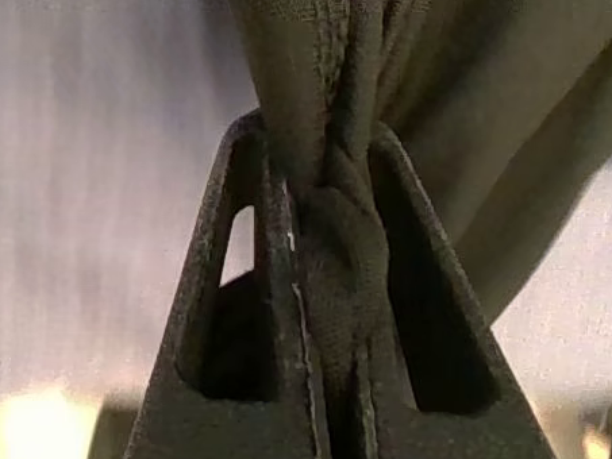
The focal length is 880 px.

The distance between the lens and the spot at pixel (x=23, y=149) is 15 cm.
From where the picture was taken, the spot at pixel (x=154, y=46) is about 15 cm away.
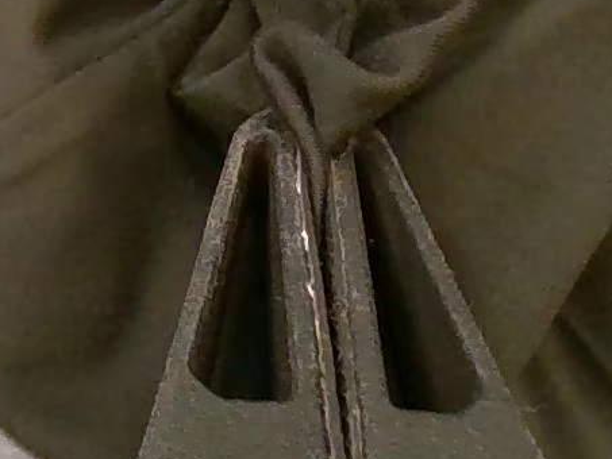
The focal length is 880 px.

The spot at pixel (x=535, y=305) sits 14 cm from the camera.
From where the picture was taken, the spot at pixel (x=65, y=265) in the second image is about 14 cm away.
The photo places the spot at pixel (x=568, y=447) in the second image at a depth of 15 cm.
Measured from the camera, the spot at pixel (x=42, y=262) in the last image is 14 cm away.
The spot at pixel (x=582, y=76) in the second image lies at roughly 14 cm from the camera.
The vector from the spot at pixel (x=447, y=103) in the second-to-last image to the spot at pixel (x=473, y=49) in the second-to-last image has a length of 1 cm.
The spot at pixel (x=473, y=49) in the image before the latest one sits 17 cm from the camera.
